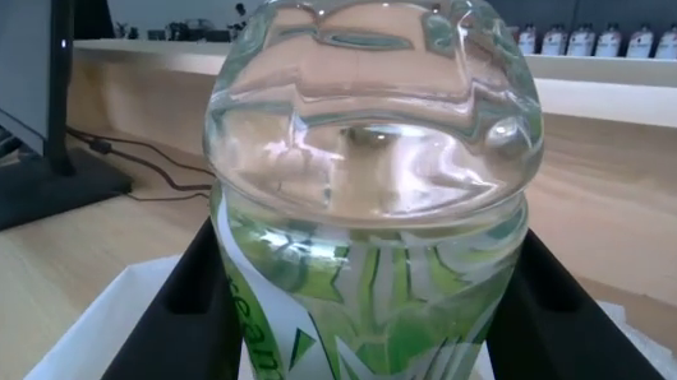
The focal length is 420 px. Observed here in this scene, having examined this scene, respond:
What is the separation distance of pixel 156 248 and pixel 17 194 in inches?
9.49

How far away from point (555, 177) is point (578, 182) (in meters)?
0.015

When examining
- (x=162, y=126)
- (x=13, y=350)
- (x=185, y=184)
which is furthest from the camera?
(x=162, y=126)

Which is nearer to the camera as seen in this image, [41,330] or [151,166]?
[41,330]

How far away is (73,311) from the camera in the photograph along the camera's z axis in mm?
283

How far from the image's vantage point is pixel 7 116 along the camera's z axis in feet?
1.371

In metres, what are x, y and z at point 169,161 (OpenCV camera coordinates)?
(-0.239, -0.040, 0.584)

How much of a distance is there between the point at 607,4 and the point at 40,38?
1830 millimetres

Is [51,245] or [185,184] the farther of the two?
[185,184]

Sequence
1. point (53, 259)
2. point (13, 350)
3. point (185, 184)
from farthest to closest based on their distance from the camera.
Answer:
point (185, 184), point (53, 259), point (13, 350)

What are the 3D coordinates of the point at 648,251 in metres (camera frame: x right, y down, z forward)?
(0.214, 0.043, 0.290)

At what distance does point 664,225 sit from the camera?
0.914 feet

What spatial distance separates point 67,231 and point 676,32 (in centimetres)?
174.7

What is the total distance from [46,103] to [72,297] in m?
0.159

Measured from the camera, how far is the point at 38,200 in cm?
44.5

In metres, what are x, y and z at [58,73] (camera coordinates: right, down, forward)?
(-0.226, -0.094, 0.331)

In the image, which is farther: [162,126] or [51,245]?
[162,126]

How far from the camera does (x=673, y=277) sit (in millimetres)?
285

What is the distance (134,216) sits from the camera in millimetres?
421

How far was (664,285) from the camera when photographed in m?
0.290

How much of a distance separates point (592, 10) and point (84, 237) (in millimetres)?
1849

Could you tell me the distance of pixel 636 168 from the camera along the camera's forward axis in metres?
0.278

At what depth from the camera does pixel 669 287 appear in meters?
0.288
